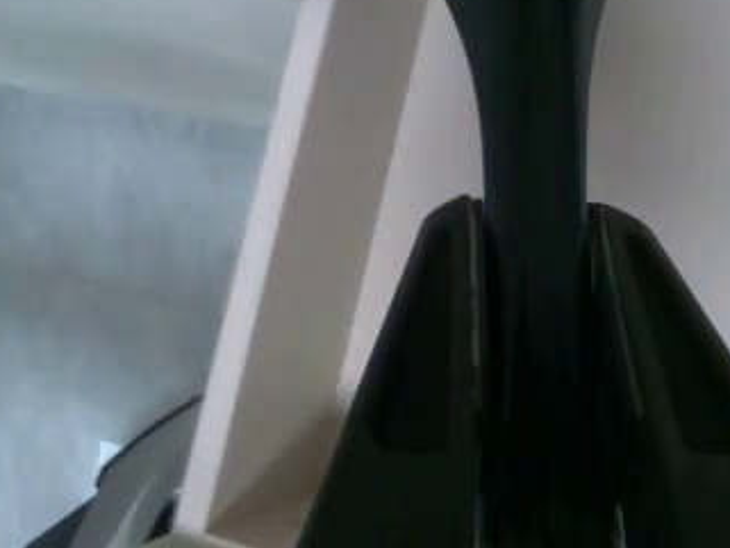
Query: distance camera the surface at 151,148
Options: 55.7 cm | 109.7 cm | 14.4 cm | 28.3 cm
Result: 109.7 cm
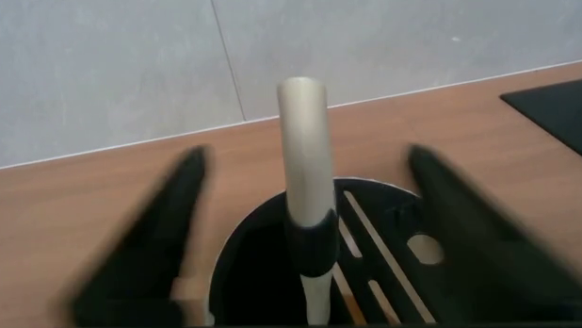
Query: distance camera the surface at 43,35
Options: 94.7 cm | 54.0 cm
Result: 54.0 cm
